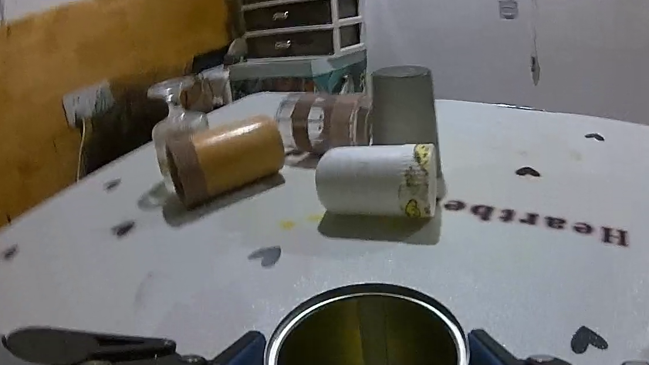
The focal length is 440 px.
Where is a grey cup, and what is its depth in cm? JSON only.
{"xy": [403, 110], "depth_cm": 39.8}
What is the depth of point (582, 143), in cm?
49.4
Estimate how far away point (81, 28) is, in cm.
90.8
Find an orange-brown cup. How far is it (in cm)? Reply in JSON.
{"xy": [225, 166], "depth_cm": 41.4}
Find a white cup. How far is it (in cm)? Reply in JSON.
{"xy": [378, 180], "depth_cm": 34.3}
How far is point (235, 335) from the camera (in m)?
0.26
